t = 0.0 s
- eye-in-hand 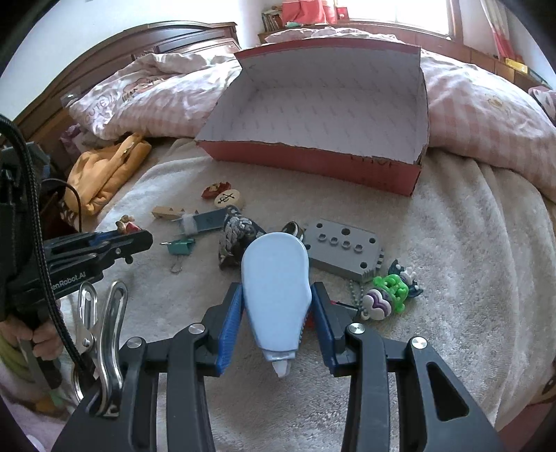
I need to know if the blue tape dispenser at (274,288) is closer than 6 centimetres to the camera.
no
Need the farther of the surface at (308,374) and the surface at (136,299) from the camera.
surface at (136,299)
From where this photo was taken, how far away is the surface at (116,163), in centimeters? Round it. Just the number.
36
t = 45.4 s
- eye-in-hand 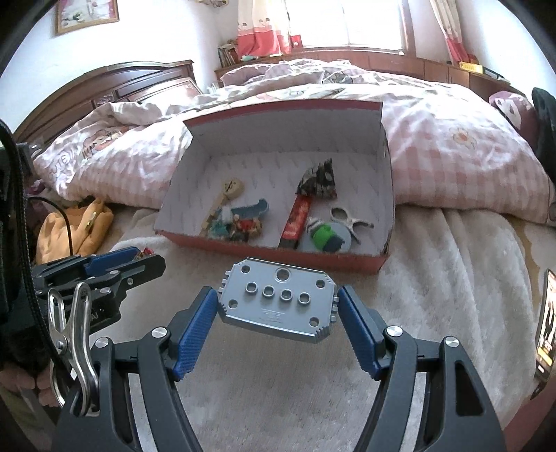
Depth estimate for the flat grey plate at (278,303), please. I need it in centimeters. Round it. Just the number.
11
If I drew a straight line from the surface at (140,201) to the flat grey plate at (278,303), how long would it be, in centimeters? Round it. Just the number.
39
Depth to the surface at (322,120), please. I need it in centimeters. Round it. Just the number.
23
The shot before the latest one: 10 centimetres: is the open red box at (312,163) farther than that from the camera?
yes
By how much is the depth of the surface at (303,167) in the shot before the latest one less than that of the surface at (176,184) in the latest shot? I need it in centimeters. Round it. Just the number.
6
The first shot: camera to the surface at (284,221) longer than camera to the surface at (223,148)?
no
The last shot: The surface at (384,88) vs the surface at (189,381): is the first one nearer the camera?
no
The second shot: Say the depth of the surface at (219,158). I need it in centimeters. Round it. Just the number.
34
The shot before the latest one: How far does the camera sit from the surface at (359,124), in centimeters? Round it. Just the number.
23
